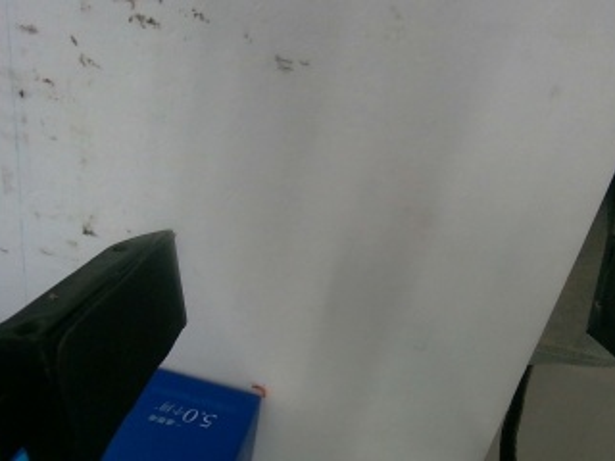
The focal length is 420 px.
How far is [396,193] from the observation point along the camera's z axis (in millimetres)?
205

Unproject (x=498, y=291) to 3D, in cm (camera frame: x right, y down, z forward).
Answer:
(10.1, 3.2, 21.2)

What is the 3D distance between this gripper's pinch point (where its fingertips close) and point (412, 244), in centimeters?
10.6

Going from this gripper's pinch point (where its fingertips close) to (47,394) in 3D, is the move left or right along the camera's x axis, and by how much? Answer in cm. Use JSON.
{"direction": "left", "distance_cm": 5.6}

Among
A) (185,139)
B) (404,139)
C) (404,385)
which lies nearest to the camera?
(404,139)

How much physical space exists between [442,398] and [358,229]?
0.116 m

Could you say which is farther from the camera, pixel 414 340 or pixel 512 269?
pixel 414 340

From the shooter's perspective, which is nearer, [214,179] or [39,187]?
[214,179]

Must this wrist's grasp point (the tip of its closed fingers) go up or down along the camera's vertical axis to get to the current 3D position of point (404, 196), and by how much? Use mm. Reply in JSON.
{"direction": "up", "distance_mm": 24}

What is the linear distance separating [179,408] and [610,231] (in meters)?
0.346

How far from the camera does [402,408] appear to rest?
0.247 metres

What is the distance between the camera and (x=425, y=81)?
0.611ft

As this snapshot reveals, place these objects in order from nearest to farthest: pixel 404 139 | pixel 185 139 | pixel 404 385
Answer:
pixel 404 139, pixel 185 139, pixel 404 385

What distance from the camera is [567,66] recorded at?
17.3 cm

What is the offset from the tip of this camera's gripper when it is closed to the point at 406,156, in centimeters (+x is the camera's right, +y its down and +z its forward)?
(2.8, -4.3, 8.7)

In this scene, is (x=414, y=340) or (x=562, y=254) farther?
(x=414, y=340)

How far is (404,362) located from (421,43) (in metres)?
0.169

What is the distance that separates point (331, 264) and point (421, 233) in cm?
5.0

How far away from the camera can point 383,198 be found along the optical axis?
20.8 cm

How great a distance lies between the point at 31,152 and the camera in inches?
9.26

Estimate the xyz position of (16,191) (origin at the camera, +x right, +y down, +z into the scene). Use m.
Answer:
(-0.160, -0.022, 0.245)

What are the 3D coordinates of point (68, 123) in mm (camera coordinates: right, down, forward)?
(-123, -55, 226)

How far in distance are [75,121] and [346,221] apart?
5.85 inches

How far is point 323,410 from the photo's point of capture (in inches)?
10.13

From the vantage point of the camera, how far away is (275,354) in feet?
0.820

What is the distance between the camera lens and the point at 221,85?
204 millimetres

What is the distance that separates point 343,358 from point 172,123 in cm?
15.8
